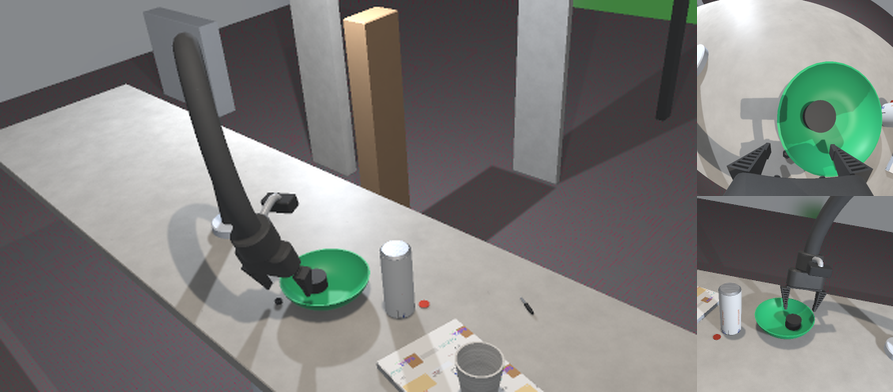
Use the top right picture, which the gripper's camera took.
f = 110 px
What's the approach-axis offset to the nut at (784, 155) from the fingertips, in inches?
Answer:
0.5 inches.
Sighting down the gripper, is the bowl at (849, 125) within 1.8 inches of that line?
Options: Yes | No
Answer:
No
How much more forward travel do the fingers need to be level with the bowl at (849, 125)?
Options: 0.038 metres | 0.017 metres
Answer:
0.038 metres
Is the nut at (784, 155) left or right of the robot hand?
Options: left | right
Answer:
left
